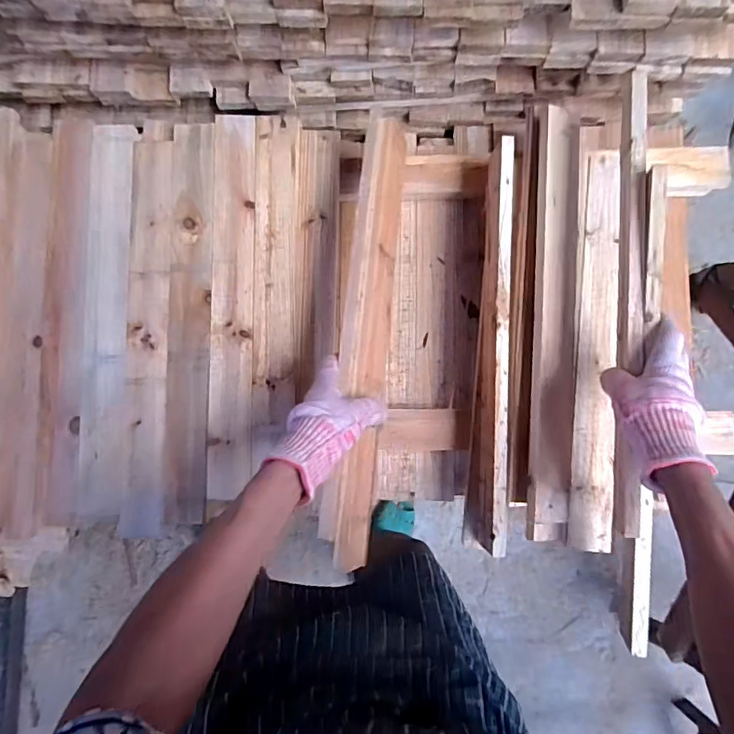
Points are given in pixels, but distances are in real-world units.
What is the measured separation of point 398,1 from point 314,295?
0.329 m

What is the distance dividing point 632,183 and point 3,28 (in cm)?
72.6

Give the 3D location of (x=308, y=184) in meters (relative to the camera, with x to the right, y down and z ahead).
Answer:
(-0.076, -0.236, 0.654)

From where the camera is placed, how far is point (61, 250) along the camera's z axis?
0.627 metres

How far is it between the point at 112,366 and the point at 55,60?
385 millimetres

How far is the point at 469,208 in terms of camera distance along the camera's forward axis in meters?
0.682

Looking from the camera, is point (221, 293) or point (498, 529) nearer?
point (498, 529)

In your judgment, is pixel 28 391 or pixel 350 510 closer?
pixel 350 510

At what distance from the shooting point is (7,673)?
1021 mm

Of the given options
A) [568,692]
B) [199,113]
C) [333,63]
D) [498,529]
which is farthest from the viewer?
[568,692]

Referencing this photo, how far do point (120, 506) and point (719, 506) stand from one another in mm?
609

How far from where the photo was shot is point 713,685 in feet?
1.206

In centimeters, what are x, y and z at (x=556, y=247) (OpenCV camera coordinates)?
(22.4, -14.2, 59.5)

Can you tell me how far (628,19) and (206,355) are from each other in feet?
1.938

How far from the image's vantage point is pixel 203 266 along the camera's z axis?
2.066ft

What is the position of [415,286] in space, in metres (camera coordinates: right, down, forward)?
(0.067, -0.109, 0.686)

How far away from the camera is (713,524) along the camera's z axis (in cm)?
40.0

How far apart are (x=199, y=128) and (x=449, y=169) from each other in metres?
0.325

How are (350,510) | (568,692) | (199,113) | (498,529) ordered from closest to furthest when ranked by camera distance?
1. (350,510)
2. (498,529)
3. (199,113)
4. (568,692)

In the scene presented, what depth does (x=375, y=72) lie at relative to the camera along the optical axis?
643mm

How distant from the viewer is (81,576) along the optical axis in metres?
1.226

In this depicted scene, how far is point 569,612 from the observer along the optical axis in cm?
121.5

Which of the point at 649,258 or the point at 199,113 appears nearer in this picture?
the point at 649,258
